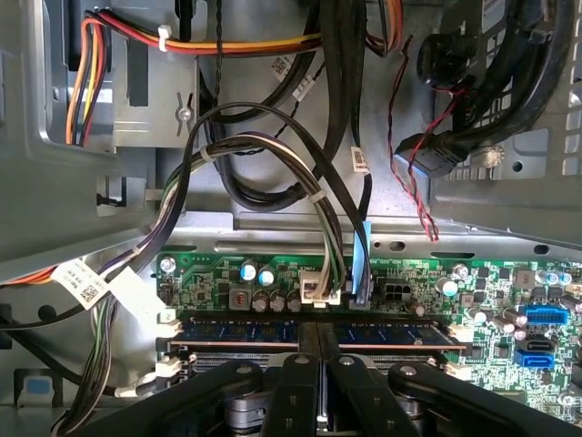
Question: Give me the depth of the ram @ (246,332).
A) 17.8 cm B) 8.7 cm
Answer: A

Question: what is distance of point (523,349) to the camera
A) 8.5 cm B) 29.0 cm C) 19.3 cm D) 12.8 cm
Answer: C

Question: Is it point (340,45) or point (522,274) that's closer to the camera?
A) point (522,274) B) point (340,45)
Answer: B

Question: Find the depth of point (492,284).
A) 41.2 cm B) 19.6 cm
Answer: B

Question: What's the z-distance of point (498,309) from the camera?
A) 10.9 cm B) 19.7 cm
Answer: B

Question: What depth would a depth sensor at the camera report for point (363,290)?
A) 26.3 cm B) 17.2 cm
Answer: B

Question: Point (143,347) is how far from the camera?
A) 20.4 cm B) 34.3 cm
Answer: A

